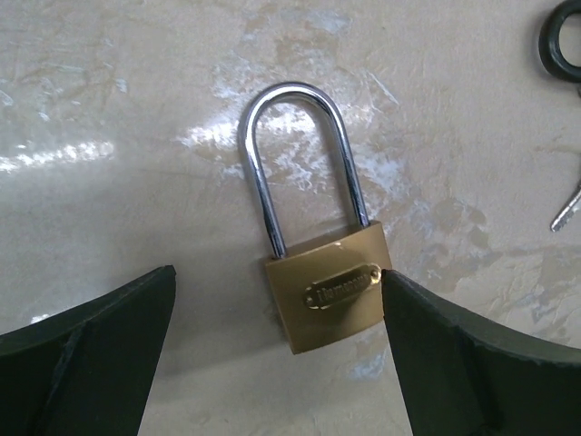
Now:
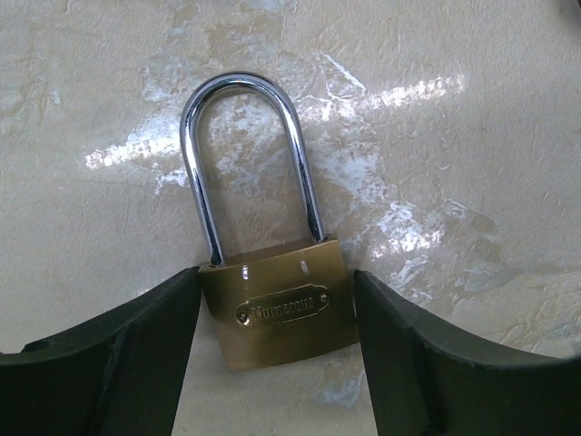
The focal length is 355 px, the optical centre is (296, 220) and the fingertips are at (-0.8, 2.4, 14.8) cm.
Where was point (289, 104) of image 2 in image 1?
[340, 113]
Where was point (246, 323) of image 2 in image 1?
[311, 306]
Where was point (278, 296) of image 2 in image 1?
[338, 276]
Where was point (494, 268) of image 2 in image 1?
[483, 252]
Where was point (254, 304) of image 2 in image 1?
[319, 287]
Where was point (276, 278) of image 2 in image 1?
[334, 262]
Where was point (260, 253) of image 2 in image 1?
[315, 242]
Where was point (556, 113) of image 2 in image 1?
[524, 135]
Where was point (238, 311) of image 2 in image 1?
[305, 295]
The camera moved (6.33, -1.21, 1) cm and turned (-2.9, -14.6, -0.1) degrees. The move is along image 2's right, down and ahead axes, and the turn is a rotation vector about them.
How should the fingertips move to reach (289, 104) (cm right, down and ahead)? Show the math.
Same point in image 1: (340, 113)
Lens distortion: small
Corrected for the turn = (340, 113) rotated by (2.9, 14.6, 0.1) degrees = (439, 85)
Parallax in x = 439 − 289 = 150 px
Pixels from centre = 439 − 296 = 143 px
Depth = (focal length × move right − pixels from centre × move ahead) ÷ parallax = (355 × 6.33 − 143 × 1) ÷ 150 = (2247.15 − 143) ÷ 150 = 2104.15 ÷ 150 = 14.0 cm
Right of the camera = (x − centre x) × depth ÷ focal length = (289 − 296) × 14.0 ÷ 355 = -0.3 cm
Down from the camera = (y − centre y) × depth ÷ focal length = (104 − 220) × 14.0 ÷ 355 = -4.6 cm
Offset = (right, down, depth) − fingertips = (-0.3, -4.6, 14.0) − (-0.8, 2.4, 14.8) = (0.5, -7.0, -0.8) cm
Between the fingers? no
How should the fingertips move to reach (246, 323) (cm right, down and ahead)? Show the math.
Same point in image 1: (311, 306)
Lens distortion: small
Corrected for the turn = (311, 306) rotated by (2.9, 14.6, 0.1) degrees = (404, 291)
Parallax in x = 404 − 246 = 158 px
Pixels from centre = 404 − 296 = 108 px
Depth = (focal length × move right − pixels from centre × move ahead) ÷ parallax = (355 × 6.33 − 108 × 1) ÷ 158 = (2247.15 − 108) ÷ 158 = 2139.15 ÷ 158 = 13.5 cm
Right of the camera = (x − centre x) × depth ÷ focal length = (246 − 296) × 13.5 ÷ 355 = -1.9 cm
Down from the camera = (y − centre y) × depth ÷ focal length = (323 − 220) × 13.5 ÷ 355 = 3.9 cm
Offset = (right, down, depth) − fingertips = (-1.9, 3.9, 13.5) − (-0.8, 2.4, 14.8) = (-1.1, 1.5, -1.3) cm
Between the fingers? yes
